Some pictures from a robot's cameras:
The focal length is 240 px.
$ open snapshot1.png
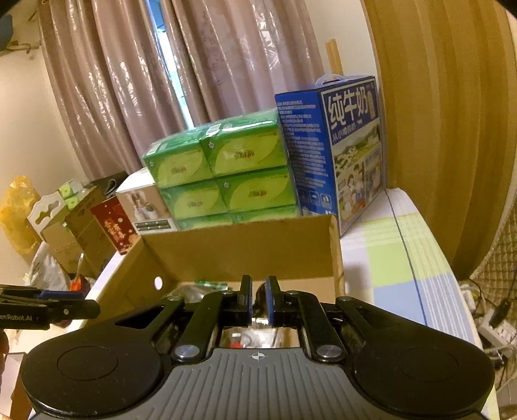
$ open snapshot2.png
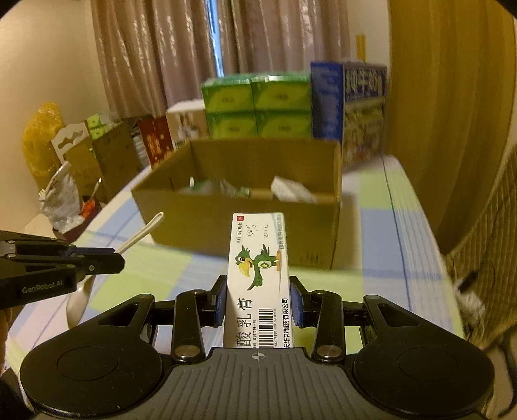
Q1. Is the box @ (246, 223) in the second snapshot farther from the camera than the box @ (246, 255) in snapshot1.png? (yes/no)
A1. no

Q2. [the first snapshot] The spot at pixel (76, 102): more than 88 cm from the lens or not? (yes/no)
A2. yes

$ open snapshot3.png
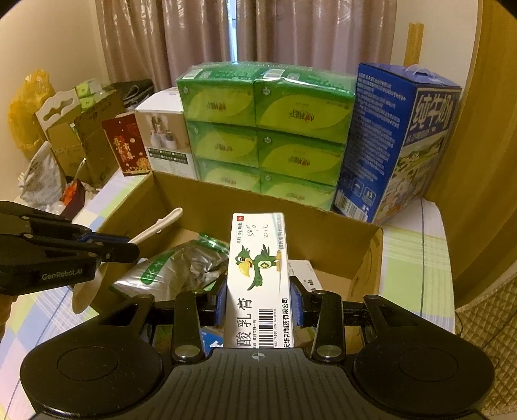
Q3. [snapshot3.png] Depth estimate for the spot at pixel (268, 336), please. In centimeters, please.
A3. 10.9 cm

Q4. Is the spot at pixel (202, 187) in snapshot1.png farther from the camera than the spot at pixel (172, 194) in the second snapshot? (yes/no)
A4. yes

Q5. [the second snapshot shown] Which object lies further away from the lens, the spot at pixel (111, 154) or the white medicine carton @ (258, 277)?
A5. the spot at pixel (111, 154)

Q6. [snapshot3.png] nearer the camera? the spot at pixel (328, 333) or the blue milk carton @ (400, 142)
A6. the spot at pixel (328, 333)

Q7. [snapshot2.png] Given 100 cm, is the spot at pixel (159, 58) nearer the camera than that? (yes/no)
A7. no

